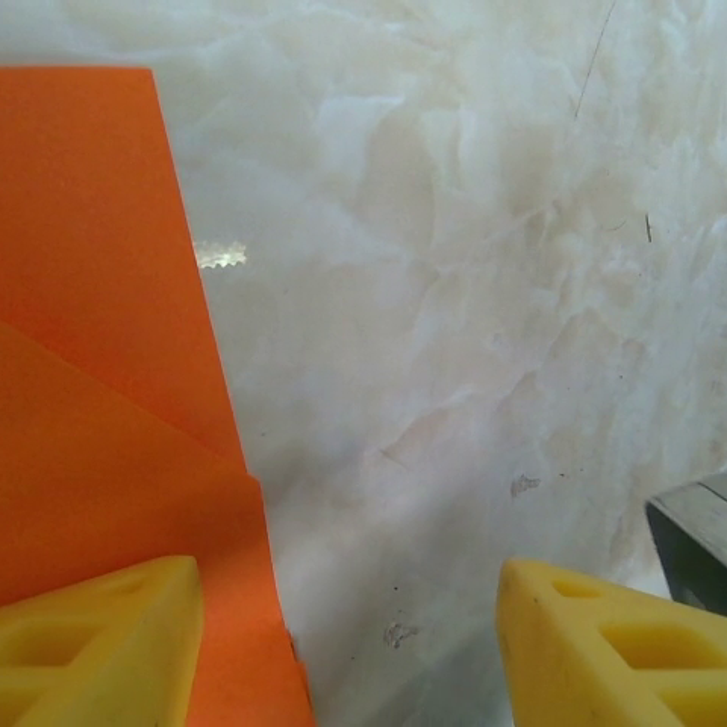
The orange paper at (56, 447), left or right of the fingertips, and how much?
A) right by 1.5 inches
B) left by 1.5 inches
B
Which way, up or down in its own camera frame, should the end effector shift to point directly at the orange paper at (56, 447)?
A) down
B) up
B
